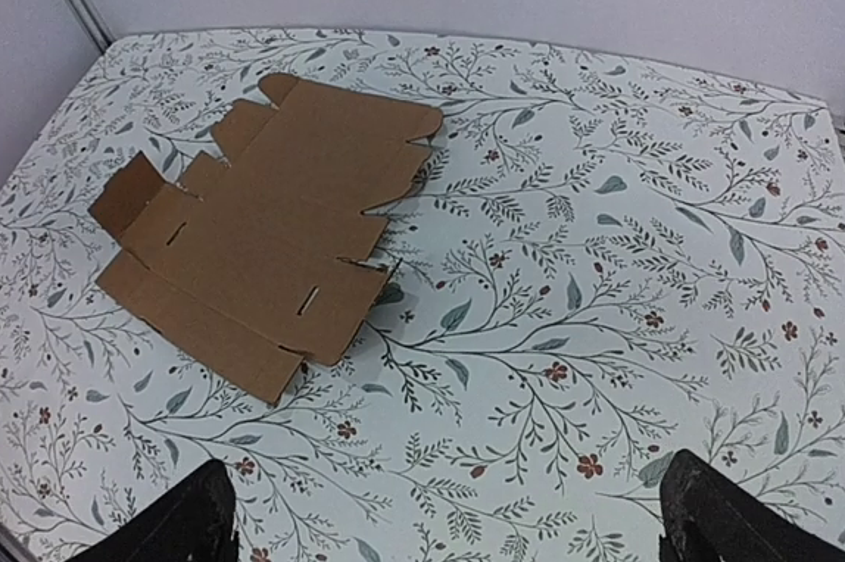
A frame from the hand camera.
How far must you still advance to be level with the cardboard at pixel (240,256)? A rough figure will do. Say it as you would aloud.

Thirteen inches.

Whether the cardboard is to the gripper's right.

No.

